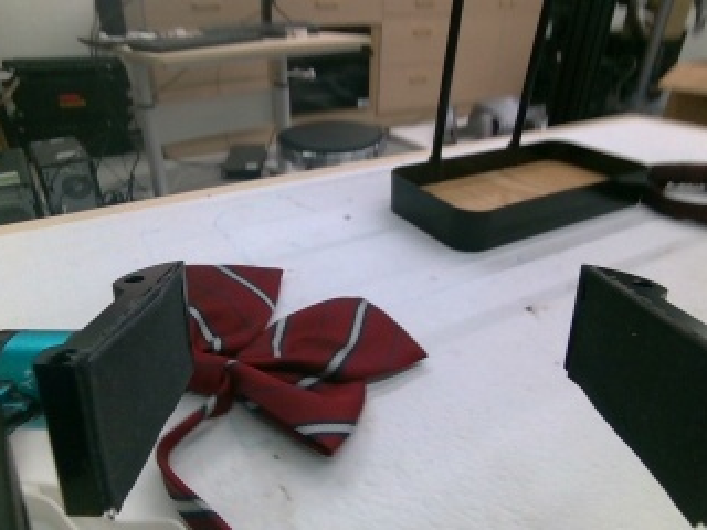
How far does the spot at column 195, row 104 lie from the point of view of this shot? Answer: Its depth is about 69.9 in.
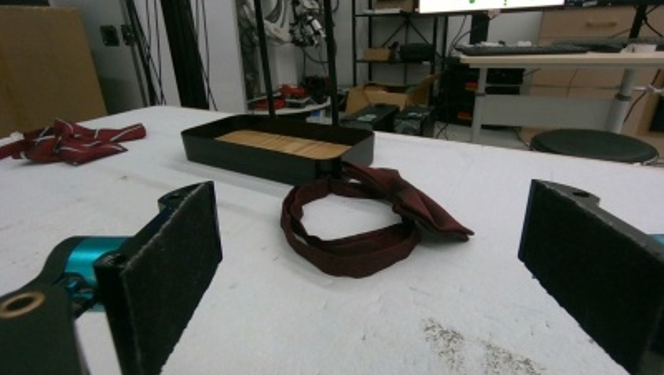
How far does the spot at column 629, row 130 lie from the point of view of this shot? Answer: Its depth is about 78.5 in.
